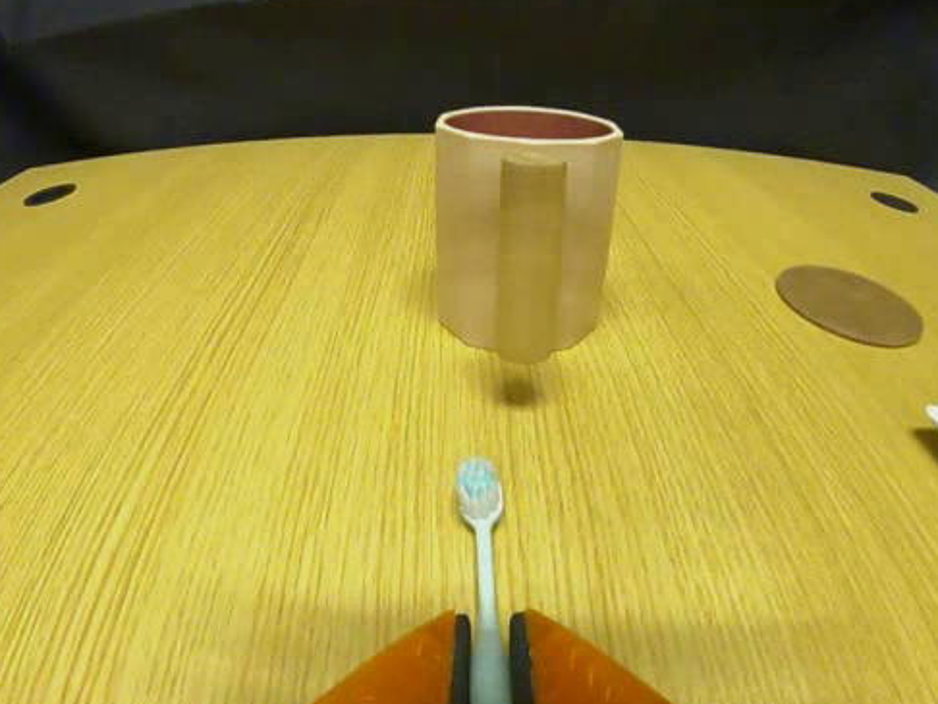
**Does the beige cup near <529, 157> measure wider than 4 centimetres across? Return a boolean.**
True

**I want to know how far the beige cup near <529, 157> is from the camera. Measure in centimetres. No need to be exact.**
I'd estimate 19 centimetres.

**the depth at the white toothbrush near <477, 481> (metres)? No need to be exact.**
Roughly 0.18 metres from the viewpoint.

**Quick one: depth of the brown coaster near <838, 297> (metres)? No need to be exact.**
I'd estimate 0.31 metres.

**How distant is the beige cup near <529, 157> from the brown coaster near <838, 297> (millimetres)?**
About 221 millimetres.

